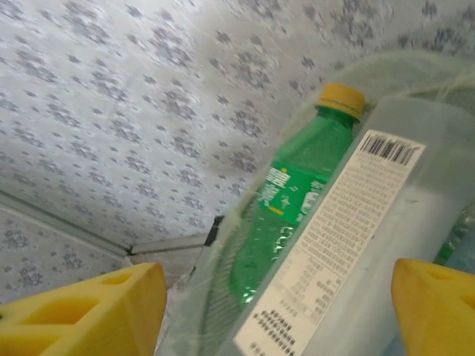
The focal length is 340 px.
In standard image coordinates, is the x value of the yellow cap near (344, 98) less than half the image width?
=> no
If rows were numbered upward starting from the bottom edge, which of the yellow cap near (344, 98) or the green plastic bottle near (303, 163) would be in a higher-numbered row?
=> the yellow cap
